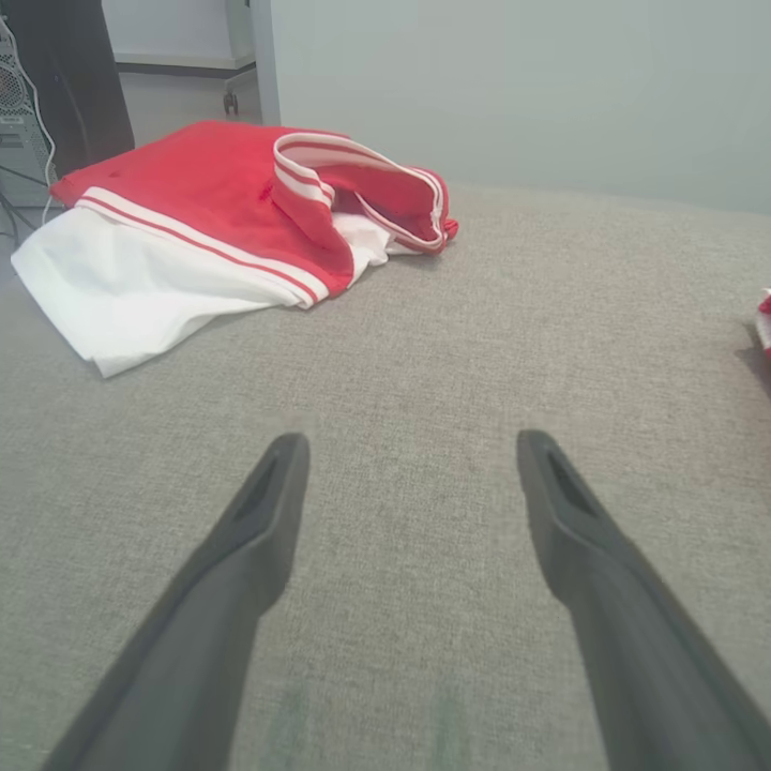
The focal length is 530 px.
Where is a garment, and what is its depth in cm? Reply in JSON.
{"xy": [233, 221], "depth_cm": 30.2}
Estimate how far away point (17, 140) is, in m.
1.125
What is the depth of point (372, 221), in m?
0.317
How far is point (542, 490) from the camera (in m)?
0.086
